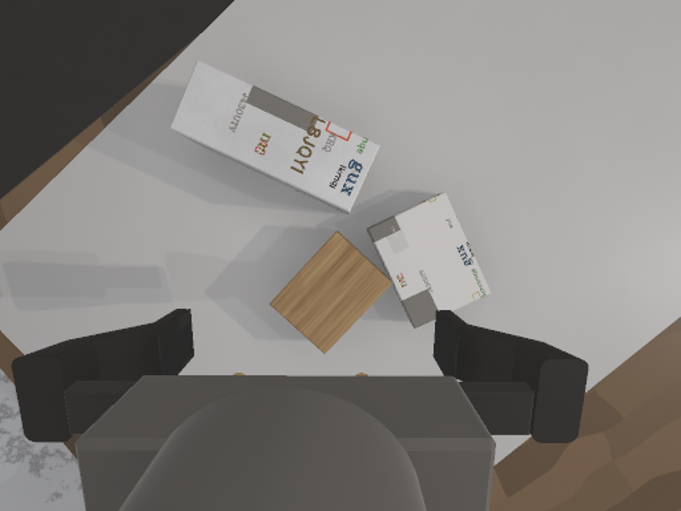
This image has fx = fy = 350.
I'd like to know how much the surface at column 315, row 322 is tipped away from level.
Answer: Around 0 deg
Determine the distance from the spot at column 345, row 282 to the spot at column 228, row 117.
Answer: Around 0.110m
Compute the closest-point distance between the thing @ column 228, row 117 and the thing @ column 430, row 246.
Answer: Around 0.014m
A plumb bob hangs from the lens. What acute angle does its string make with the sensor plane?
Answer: Around 85 deg
